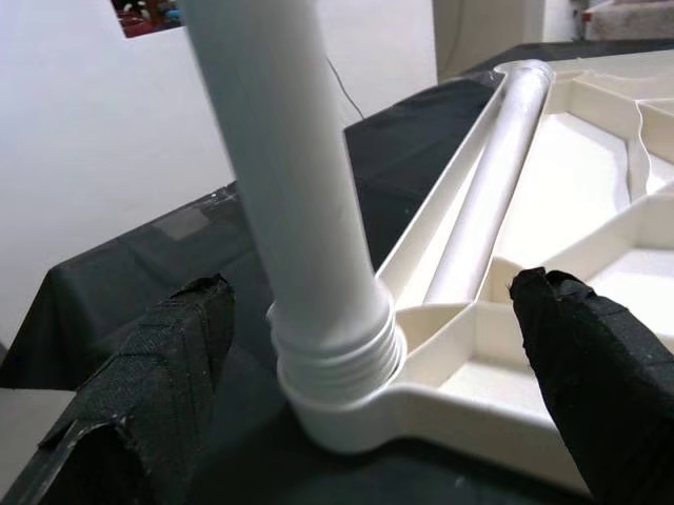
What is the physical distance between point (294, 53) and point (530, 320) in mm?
99

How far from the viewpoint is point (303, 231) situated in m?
0.15

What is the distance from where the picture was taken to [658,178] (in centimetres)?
31.6

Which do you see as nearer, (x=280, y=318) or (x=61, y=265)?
(x=280, y=318)

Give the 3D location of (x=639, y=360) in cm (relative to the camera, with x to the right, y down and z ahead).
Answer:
(4.7, 1.8, 6.6)

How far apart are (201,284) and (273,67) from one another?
0.230 ft

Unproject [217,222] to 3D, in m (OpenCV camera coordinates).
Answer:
(-0.121, -0.022, 0.436)

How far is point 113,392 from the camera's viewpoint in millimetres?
62

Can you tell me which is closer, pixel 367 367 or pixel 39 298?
pixel 367 367

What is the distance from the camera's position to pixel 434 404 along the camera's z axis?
0.565ft

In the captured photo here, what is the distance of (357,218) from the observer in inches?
6.53

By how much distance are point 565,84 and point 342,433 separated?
468 millimetres

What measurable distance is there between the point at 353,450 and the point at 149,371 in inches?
5.62

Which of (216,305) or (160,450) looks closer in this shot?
(160,450)

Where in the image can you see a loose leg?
[488, 200]

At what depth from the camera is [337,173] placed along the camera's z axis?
150mm

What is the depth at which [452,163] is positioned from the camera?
0.36 m

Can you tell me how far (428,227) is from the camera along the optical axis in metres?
0.31
